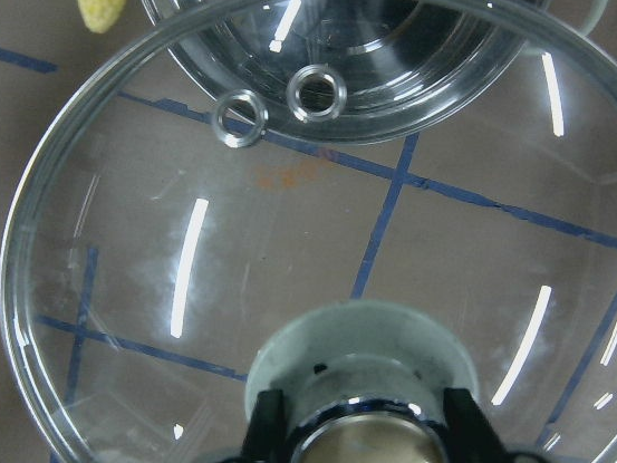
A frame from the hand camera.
Guess how far point (213, 212) is from the lens. Roughly is fine. Don't use digits.
Forty-seven centimetres

So how much further back is point (465, 86) than point (302, 439), then? Roughly is fine. Don't use digits.
Seventeen centimetres

distance from camera to point (316, 6)? Roughly is fine. Don't use digits.
Thirty-seven centimetres

In three-dimensional space, how far apart are point (465, 86) and point (213, 212)? Roughly is fine. Don't use digits.
Twenty-five centimetres

Kindly provide the distance between point (291, 348) and point (512, 2). Roughly is fine. Don't use digits.
Thirteen centimetres

Point (564, 55) to point (302, 439), how far? Roughly is fine. Don't use digits.
Fifteen centimetres

what is distance of point (564, 55) to the camera
Roughly is fine. Don't use digits.
Seventeen centimetres

I want to know how far point (291, 348) is from the camera. Roughly is fine. Don't use digits.
Fifteen centimetres

